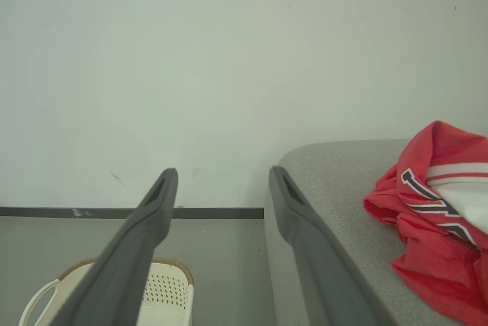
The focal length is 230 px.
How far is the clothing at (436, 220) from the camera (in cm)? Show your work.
Actual span ≈ 16.0 cm
Edge pixels: (436, 121), (436, 310)
Span in the image = 310 - 121 = 189 px
Distance = focal length * actual span / span in the image = 230 * 16.0 / 189 = 19.5 cm
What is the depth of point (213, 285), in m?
0.596
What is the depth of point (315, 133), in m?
0.581
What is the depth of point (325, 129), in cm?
57.1
